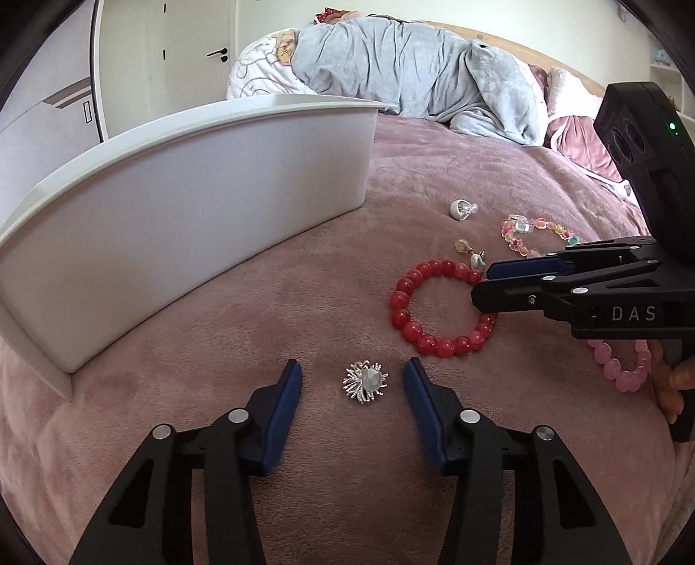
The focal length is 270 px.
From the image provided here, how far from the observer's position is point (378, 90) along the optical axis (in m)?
0.652

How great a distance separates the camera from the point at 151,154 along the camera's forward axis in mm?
78

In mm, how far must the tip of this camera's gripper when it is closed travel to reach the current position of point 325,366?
26

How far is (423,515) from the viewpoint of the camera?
6.7cm

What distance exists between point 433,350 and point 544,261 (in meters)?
0.092

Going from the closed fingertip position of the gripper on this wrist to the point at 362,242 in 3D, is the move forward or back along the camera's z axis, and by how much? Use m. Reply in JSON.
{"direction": "forward", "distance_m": 0.042}

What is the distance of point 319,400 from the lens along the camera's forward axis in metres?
0.097

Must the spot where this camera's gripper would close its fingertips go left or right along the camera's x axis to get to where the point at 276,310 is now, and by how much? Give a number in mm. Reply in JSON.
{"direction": "left", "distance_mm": 36}

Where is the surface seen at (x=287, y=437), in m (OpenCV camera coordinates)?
(-0.023, 0.050, 0.086)

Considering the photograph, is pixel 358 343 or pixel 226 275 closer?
pixel 358 343

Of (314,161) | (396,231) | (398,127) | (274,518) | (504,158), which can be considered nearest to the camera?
(274,518)

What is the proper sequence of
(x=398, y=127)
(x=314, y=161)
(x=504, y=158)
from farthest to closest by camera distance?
(x=398, y=127) > (x=504, y=158) > (x=314, y=161)

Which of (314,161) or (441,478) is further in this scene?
(314,161)

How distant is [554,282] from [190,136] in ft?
0.573

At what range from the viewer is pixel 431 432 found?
0.074 metres

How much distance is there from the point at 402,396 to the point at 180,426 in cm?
9.1

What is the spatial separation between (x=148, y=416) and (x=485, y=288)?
175mm

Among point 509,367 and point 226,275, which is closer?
point 509,367

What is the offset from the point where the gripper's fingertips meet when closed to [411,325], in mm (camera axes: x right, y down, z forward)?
(28, -23, -10)

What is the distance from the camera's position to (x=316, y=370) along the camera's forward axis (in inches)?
4.17

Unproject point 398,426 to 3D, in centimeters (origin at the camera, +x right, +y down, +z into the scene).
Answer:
(1.8, 4.7, 9.1)

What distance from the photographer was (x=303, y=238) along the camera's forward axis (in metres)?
0.181

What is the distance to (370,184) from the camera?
0.257 metres

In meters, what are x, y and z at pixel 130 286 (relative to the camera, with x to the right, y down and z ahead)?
(-0.118, -0.007, 0.107)

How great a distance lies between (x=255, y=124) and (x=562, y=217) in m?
0.295

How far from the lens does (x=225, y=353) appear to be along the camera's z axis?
4.26 inches

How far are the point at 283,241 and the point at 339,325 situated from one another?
0.302 ft
